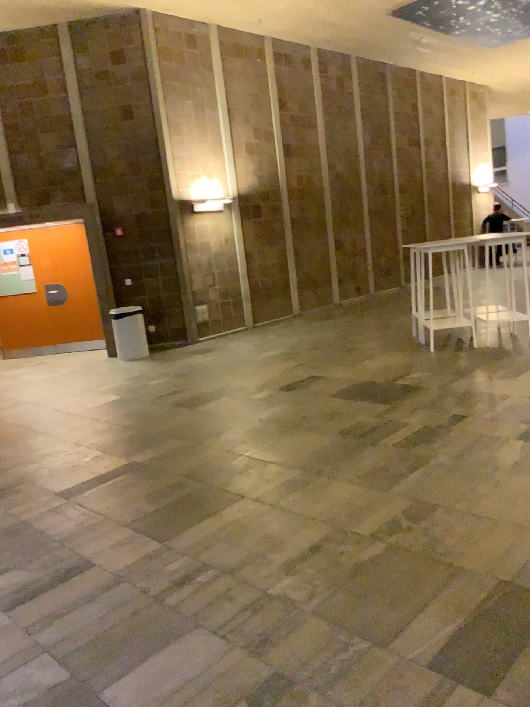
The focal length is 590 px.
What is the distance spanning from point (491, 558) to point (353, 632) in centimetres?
73

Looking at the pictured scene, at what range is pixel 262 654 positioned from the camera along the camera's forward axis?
2074 mm

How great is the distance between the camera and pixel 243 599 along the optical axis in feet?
7.90

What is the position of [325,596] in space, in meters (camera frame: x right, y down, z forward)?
(0.25, 1.01, 2.35)

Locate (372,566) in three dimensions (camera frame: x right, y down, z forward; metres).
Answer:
(0.47, 0.94, 2.52)

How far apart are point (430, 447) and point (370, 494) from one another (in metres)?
0.74

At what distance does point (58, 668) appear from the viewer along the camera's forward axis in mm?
2139

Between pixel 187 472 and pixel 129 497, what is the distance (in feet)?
1.40

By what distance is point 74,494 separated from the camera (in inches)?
145

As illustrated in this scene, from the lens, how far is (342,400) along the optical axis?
4.93 meters

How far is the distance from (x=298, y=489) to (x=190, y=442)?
1.25 metres

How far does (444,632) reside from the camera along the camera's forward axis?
81.6 inches

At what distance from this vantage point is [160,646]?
2.18m

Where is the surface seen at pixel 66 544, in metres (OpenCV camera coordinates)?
(-1.03, 1.03, 3.05)

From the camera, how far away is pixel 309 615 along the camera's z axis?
88.5 inches

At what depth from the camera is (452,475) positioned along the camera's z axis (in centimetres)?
330
